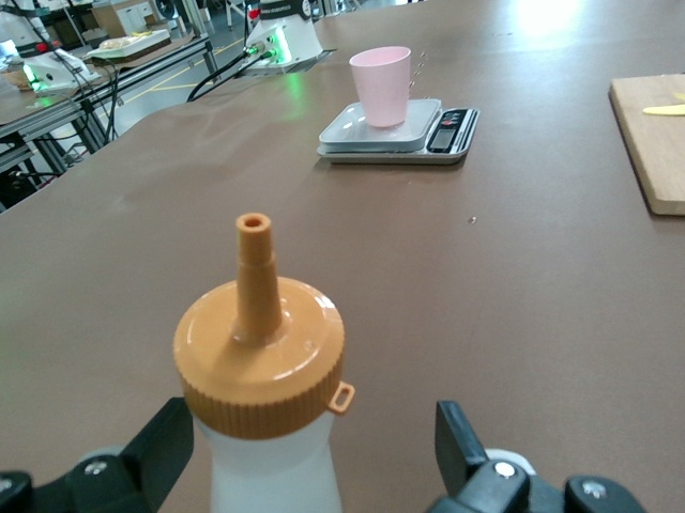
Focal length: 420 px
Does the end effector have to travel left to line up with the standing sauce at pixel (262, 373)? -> Yes
